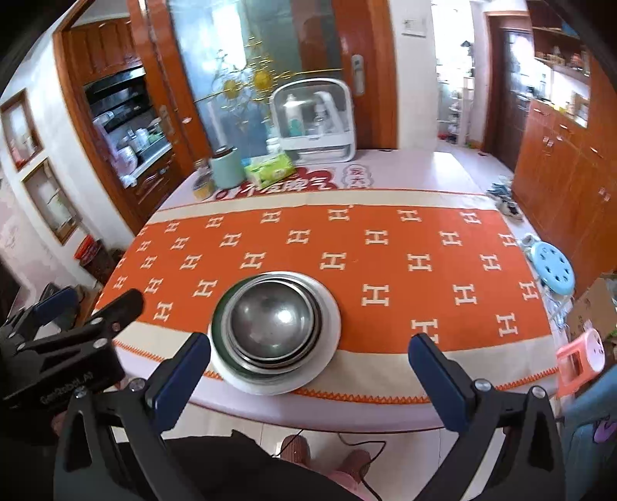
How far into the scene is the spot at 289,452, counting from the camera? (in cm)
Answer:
About 71.9 centimetres.
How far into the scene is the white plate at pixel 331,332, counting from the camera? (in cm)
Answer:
About 35.0 centimetres.
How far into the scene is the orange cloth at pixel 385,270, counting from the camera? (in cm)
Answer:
About 43.1 centimetres.
